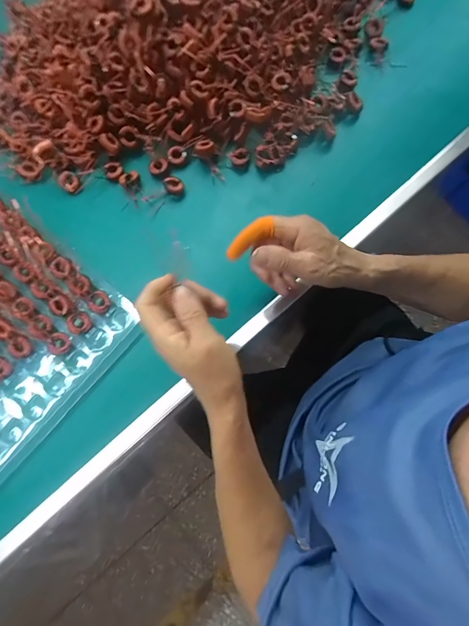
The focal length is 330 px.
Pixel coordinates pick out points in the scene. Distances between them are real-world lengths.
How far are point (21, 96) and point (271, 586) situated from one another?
2.094ft

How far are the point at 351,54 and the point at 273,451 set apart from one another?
644mm

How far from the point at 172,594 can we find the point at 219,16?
4.293ft

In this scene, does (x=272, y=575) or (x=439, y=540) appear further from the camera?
(x=272, y=575)

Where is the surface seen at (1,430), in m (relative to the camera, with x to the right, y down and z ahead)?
(-0.267, 0.134, 0.379)

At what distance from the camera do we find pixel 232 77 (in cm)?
42.6

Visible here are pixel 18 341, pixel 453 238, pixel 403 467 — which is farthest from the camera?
pixel 453 238

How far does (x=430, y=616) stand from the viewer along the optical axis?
169 mm

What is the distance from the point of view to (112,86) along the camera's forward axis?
42.1cm

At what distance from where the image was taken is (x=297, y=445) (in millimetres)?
486

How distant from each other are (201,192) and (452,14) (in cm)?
53.4

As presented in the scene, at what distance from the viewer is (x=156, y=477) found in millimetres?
1013

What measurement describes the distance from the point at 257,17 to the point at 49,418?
1.901ft

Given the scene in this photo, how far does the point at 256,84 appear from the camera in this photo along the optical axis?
0.439 meters

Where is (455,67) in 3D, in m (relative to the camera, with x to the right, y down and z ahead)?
(0.464, -0.514, 0.693)

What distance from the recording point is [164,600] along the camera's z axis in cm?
94.8

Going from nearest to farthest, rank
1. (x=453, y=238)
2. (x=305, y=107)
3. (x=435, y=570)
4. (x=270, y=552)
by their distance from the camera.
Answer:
(x=435, y=570), (x=270, y=552), (x=305, y=107), (x=453, y=238)

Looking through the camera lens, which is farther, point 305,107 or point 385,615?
point 305,107

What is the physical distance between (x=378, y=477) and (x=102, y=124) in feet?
1.637

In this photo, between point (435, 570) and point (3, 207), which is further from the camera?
point (3, 207)

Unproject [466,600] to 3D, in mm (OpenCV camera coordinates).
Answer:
(113, 140, 161)

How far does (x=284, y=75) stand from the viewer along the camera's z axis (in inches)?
16.99

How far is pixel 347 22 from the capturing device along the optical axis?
0.476 meters
